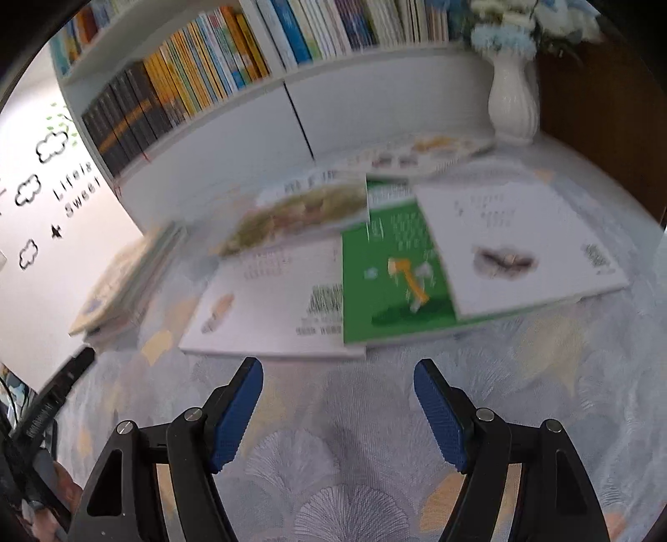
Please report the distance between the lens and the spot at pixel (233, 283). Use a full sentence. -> The spot at pixel (233, 283) is at a depth of 216 millimeters.
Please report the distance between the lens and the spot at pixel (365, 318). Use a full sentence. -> The spot at pixel (365, 318) is at a depth of 149 millimeters.
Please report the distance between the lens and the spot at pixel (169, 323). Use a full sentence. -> The spot at pixel (169, 323) is at a depth of 215 millimeters.
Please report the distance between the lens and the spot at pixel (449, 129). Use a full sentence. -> The spot at pixel (449, 129) is at a depth of 358 millimeters.
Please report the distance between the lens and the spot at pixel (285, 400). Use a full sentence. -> The spot at pixel (285, 400) is at a depth of 133 millimeters.
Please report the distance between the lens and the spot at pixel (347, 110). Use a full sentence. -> The spot at pixel (347, 110) is at a depth of 376 millimeters.
